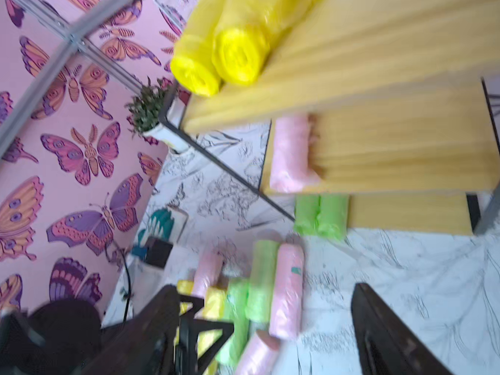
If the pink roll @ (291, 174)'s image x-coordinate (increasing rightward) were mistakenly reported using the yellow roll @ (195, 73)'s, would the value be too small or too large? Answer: too small
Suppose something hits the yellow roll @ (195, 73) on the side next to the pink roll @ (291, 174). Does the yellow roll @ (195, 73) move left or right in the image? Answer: left
